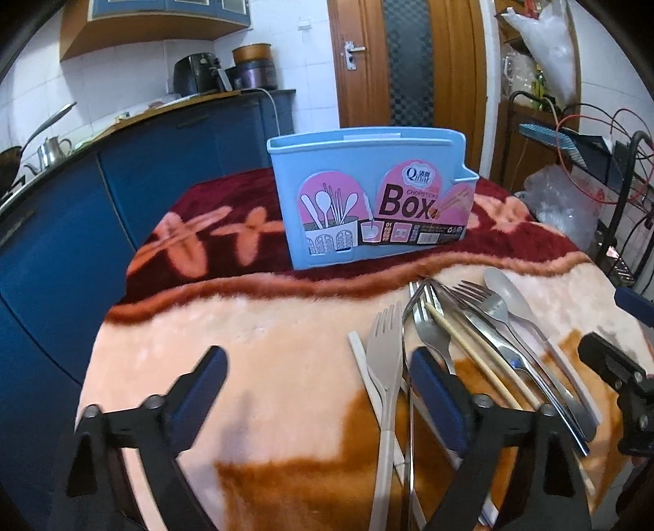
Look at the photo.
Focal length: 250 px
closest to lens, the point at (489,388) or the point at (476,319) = The point at (489,388)
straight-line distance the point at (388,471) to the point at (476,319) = 4 inches
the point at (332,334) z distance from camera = 6 inches
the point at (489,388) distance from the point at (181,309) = 9 inches
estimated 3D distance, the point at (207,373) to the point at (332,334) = 4 inches
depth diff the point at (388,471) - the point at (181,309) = -4 inches
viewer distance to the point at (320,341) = 6 inches
